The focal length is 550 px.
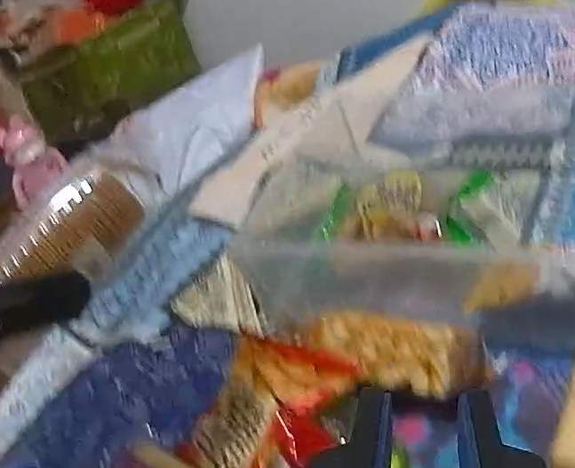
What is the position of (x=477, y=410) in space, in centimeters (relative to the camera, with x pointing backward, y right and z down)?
(-10.2, 3.7, 3.6)

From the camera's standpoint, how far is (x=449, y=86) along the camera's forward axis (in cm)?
48.4

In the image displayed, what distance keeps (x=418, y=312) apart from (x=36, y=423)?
0.940ft

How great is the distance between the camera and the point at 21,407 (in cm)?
38.6

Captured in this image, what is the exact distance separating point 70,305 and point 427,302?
174mm

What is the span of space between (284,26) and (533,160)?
4.520 ft

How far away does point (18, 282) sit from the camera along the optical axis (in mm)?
165

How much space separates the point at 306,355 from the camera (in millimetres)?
258

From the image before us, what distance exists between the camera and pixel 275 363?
26.3cm

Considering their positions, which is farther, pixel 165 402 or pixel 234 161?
pixel 234 161

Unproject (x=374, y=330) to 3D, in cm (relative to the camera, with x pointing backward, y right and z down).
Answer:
(-25.6, 4.1, 4.6)

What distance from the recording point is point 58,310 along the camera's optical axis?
17.0 centimetres

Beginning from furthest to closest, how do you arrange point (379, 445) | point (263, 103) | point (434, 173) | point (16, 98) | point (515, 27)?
1. point (16, 98)
2. point (263, 103)
3. point (515, 27)
4. point (434, 173)
5. point (379, 445)

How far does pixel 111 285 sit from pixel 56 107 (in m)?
1.341

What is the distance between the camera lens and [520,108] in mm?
389

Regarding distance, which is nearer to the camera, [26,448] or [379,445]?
[379,445]

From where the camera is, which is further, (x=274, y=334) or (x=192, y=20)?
(x=192, y=20)

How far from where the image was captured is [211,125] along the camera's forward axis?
3.112 ft

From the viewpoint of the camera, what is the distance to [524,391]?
244 mm

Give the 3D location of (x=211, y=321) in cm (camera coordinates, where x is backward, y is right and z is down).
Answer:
(-38.2, -5.4, 6.0)

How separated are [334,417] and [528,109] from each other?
28.4 centimetres

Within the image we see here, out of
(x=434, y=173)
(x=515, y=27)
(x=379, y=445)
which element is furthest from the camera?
(x=515, y=27)

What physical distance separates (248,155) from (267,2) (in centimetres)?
120.3
